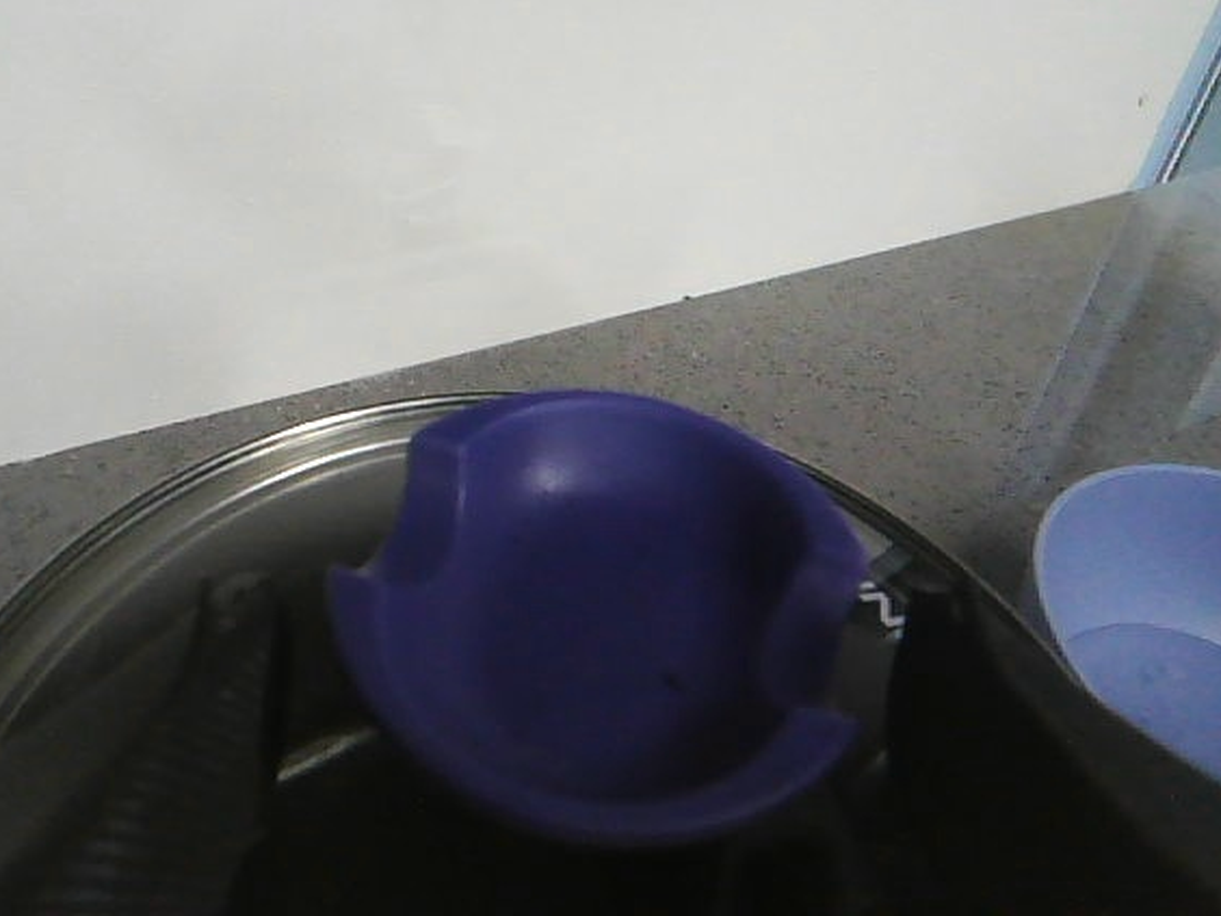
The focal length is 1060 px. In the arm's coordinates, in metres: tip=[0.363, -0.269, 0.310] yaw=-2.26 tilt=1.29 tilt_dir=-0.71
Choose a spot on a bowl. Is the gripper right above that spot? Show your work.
Bowl: at (596, 611)
Spot straight below the gripper: (595, 664)
Error right in the image ~ 0.000 m
Error up in the image ~ 0.006 m
Image right, in the arm's axes = (cos(yaw), sin(yaw)) = (cos(-2.26), sin(-2.26)) = (-0.636, -0.772)
Image up, in the arm's axes = (-sin(yaw), cos(yaw)) = (0.772, -0.636)
Move = error right * image right + error up * image up = 0.000 * (-0.636, -0.772) + 0.006 * (0.772, -0.636) = (0.005, -0.004) m
Goal = tip + move = (0.363, -0.269) + (0.005, -0.004) = (0.368, -0.273) m
Distance to move = sqrt(0.005**2 + (-0.004)**2) = 0.006 m
Lined up (within 0.02 m)? 0.006 < 0.02, so yes
